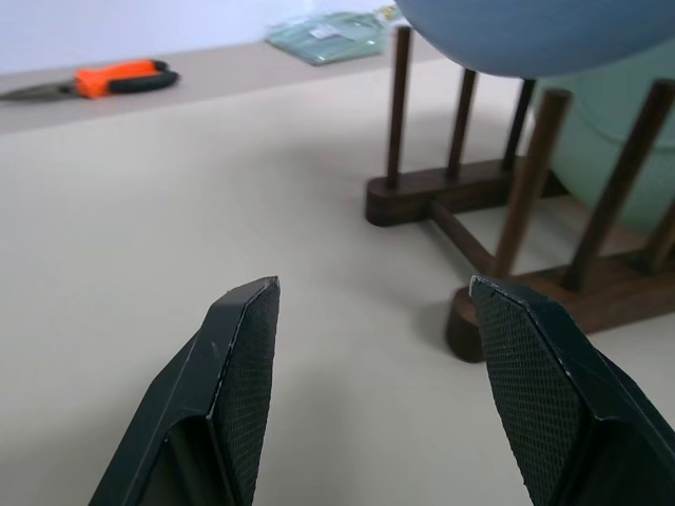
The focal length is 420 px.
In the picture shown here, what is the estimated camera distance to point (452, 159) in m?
0.235

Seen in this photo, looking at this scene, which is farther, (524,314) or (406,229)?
(406,229)

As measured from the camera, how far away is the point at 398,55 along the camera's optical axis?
0.613 ft

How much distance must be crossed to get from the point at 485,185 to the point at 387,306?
0.109 meters

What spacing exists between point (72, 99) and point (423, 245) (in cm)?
39.3

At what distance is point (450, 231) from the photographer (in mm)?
213

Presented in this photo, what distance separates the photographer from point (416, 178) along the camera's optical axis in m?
0.242

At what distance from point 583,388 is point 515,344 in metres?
0.019

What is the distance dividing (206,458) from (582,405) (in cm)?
5.6

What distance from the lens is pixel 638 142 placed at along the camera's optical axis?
5.29 inches

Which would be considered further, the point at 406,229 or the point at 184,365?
the point at 406,229

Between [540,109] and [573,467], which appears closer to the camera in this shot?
[573,467]

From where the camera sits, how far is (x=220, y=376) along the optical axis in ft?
0.209

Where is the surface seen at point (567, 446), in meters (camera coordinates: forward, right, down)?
(0.063, 0.035, 0.029)

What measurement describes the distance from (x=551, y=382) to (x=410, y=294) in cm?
12.1

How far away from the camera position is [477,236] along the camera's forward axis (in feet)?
0.754

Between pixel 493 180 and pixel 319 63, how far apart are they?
13.65 inches

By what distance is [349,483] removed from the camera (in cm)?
10.0

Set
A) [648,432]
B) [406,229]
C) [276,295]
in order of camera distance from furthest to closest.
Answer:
[406,229], [276,295], [648,432]

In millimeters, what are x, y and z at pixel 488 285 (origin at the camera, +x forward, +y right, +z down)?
(95, 34, 7)

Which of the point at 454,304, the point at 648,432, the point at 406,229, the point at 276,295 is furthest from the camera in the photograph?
the point at 406,229

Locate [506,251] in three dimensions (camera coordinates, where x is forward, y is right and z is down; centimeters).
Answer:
(14.8, 6.0, -0.1)

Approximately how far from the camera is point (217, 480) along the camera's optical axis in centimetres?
6.3
